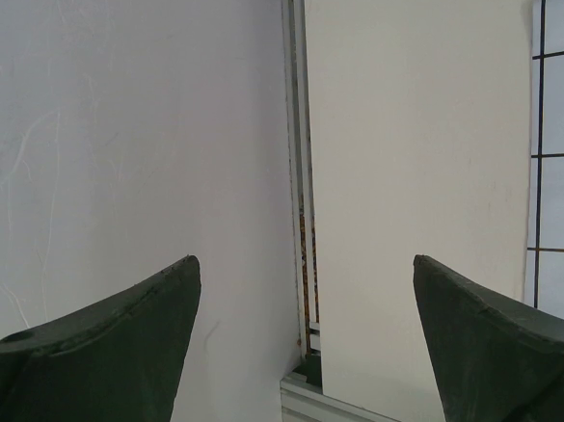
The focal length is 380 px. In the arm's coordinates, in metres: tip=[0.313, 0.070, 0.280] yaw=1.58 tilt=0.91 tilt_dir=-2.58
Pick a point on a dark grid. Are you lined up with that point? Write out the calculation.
Dark grid: at (543, 56)
Where the gripper would land, going straight down: (460, 205)
Offset right in the picture ≈ 0.062 m
Offset up in the picture ≈ 0.129 m
Picture right, in the arm's axes = (cos(yaw), sin(yaw)) = (cos(1.58), sin(1.58)) = (-0.009, 1.000)
Picture up, in the arm's axes = (-sin(yaw), cos(yaw)) = (-1.000, -0.009)
Move = offset right · picture right + offset up · picture up = 0.062 · (-0.009, 1.000) + 0.129 · (-1.000, -0.009) = (-0.130, 0.061) m
Target = tip + move = (0.313, 0.070) + (-0.130, 0.061) = (0.183, 0.131) m
Distance to move = √((-0.130)² + 0.061²) = 0.144 m
Lined up (within 0.02 m)? 0.144 ≥ 0.02, so no
